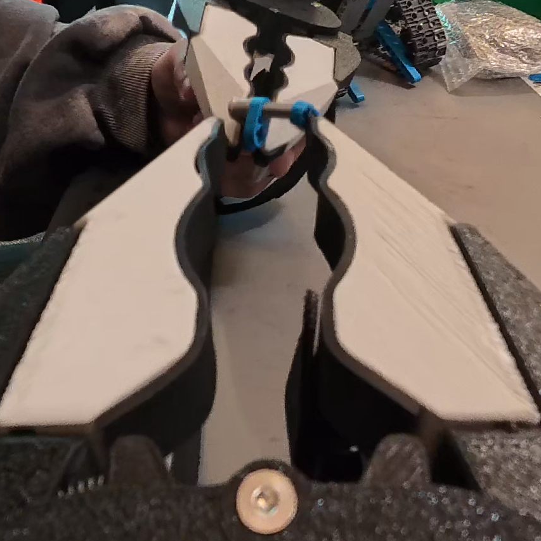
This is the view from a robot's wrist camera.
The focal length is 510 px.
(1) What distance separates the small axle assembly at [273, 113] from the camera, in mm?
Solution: 149 millimetres
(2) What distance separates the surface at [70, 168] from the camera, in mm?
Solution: 340 millimetres
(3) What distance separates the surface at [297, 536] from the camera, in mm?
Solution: 55 millimetres
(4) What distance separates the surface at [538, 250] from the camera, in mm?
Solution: 300 millimetres
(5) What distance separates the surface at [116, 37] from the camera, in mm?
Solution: 298 millimetres
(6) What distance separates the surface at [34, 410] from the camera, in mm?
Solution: 69 millimetres
